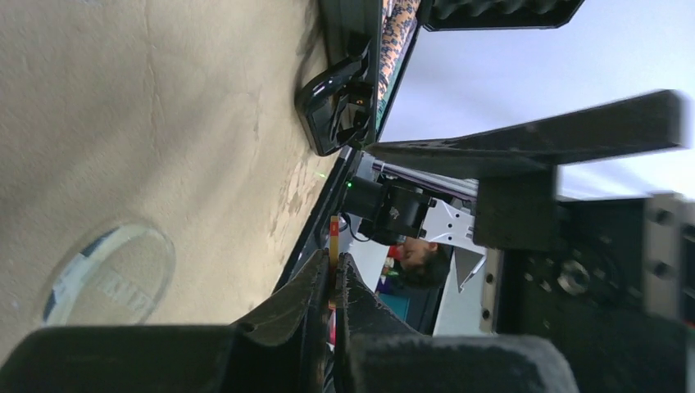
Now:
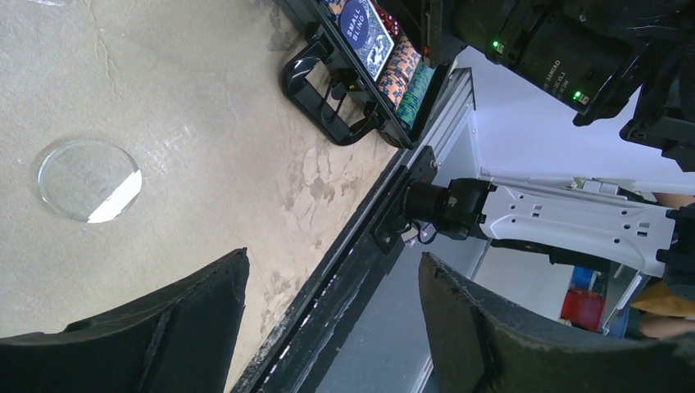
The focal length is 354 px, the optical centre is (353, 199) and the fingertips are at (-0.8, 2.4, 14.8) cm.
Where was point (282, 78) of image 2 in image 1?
[301, 91]
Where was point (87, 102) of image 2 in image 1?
[120, 172]
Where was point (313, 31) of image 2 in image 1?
[358, 47]
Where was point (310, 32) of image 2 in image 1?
[351, 43]
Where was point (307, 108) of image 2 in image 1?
[316, 125]
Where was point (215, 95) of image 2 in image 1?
[246, 122]
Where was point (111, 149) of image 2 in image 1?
[143, 235]
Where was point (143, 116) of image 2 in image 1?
[178, 172]
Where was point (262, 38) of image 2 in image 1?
[295, 39]
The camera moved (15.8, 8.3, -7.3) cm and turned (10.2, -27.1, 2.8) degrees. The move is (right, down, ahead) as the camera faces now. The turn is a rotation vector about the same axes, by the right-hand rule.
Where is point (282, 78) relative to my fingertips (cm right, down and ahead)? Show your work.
Same point in image 1: (301, 91)
Lens distortion: small
With the camera's turn undone = (301, 91) rotated by (-10.2, 27.1, -2.8) degrees = (468, 154)
Parallax in x = 468 - 282 = 186 px
Pixels from centre = 468 - 353 = 115 px
Depth = (focal length * move right - pixels from centre * move ahead) / parallax = (354 * 15.8 - 115 * (-7.3)) / 186 = (5593.2 - (-839.5)) / 186 = 6432.7 / 186 = 34.6 cm
Right of the camera ~ -7.0 cm
Down from the camera ~ -12.0 cm
Offset = (right, down, depth) - fingertips = (-7.0, -12.0, 34.6) - (-0.8, 2.4, 14.8) = (-6.2, -14.4, 19.8) cm
If I closed now, would that point be between the fingertips? no
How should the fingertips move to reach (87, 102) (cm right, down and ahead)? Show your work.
Same point in image 1: (120, 172)
Lens distortion: small
With the camera's turn undone = (120, 172) rotated by (-10.2, 27.1, -2.8) degrees = (315, 241)
Parallax in x = 315 - 87 = 228 px
Pixels from centre = 315 - 353 = -38 px
Depth = (focal length * move right - pixels from centre * move ahead) / parallax = (354 * 15.8 - (-38) * (-7.3)) / 228 = (5593.2 - 277.4) / 228 = 5315.8 / 228 = 23.3 cm
Right of the camera ~ -17.8 cm
Down from the camera ~ -6.5 cm
Offset = (right, down, depth) - fingertips = (-17.8, -6.5, 23.3) - (-0.8, 2.4, 14.8) = (-17.0, -8.9, 8.5) cm
If I closed now, would that point be between the fingertips? no
